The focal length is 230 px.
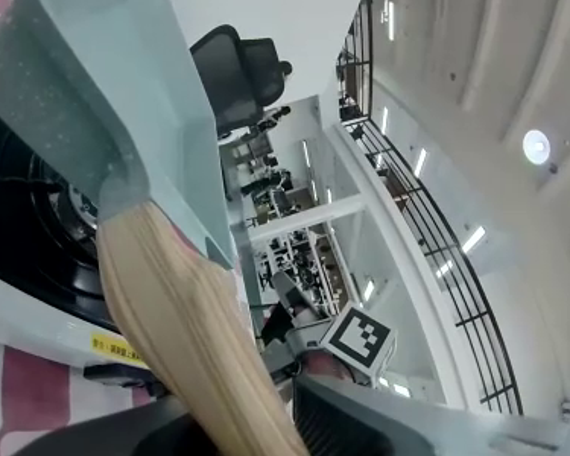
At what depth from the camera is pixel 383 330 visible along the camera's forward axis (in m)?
0.232

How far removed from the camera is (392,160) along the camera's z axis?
508.9 centimetres

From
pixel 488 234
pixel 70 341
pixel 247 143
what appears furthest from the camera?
pixel 247 143

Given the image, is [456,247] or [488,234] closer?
[456,247]

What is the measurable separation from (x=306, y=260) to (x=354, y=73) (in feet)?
14.614

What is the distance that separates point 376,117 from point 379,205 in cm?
581.1

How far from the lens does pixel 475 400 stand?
2.142 meters

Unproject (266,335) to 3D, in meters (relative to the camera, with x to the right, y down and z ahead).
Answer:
(-0.028, 0.163, 0.324)

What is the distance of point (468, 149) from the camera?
4.904 m

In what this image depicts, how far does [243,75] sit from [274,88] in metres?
0.172

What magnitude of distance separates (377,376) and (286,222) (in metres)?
4.323

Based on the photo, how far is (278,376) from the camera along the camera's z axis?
247 mm

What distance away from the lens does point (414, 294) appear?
326.6 centimetres

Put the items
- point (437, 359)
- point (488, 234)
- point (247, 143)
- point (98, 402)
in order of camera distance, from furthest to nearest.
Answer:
point (247, 143) → point (488, 234) → point (437, 359) → point (98, 402)

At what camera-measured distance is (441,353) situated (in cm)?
265.9

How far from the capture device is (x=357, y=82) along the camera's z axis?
5169 millimetres

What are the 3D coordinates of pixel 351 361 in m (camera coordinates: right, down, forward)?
(0.072, 0.137, 0.210)

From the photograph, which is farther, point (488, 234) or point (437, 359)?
point (488, 234)

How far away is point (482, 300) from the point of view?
118.86 inches

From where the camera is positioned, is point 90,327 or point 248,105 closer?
point 90,327

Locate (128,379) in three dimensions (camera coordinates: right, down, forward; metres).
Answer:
(-0.133, 0.122, 0.142)

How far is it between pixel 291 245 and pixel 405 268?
2.225 metres

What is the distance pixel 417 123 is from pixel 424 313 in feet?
18.797
